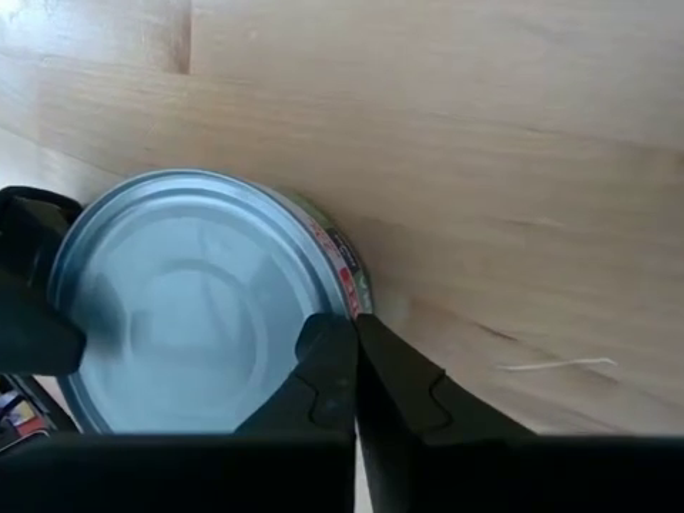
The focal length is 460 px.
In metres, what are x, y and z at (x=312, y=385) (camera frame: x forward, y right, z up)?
(0.068, -0.004, -0.019)

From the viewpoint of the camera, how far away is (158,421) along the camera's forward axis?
0.122 m

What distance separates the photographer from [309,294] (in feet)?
0.345

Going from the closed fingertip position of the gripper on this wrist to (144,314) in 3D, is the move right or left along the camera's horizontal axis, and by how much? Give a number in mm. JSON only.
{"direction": "left", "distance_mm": 56}

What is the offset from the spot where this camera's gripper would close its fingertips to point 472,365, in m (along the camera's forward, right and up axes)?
(0.012, 0.031, -0.010)

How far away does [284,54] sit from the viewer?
133 mm

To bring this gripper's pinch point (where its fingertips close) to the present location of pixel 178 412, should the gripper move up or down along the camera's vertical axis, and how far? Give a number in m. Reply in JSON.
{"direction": "down", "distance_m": 0.023}

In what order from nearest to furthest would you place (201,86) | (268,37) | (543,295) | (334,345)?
(334,345)
(543,295)
(268,37)
(201,86)

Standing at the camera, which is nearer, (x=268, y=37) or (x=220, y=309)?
(x=220, y=309)

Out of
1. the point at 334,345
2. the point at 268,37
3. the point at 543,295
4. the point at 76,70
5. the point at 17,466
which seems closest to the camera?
the point at 17,466

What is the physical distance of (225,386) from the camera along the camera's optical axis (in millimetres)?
115

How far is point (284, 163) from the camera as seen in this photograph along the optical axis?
14.3 centimetres

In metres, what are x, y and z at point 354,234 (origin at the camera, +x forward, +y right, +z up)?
(0.134, 0.003, 0.006)

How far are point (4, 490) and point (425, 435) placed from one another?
44mm

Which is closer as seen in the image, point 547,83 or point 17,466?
point 17,466

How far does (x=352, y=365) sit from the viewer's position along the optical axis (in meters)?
0.075

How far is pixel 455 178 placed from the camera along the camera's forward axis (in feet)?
0.368

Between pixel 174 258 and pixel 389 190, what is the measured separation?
0.192ft

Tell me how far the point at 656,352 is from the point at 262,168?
0.372 feet

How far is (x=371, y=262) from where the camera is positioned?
0.437 ft

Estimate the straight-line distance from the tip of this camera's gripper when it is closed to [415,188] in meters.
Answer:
0.040

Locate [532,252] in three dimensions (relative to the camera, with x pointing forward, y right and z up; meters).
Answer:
(0.106, 0.042, 0.001)

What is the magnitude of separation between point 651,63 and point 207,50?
124mm

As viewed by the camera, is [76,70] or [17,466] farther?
[76,70]

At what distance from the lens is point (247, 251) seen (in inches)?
4.28

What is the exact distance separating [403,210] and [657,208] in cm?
5.4
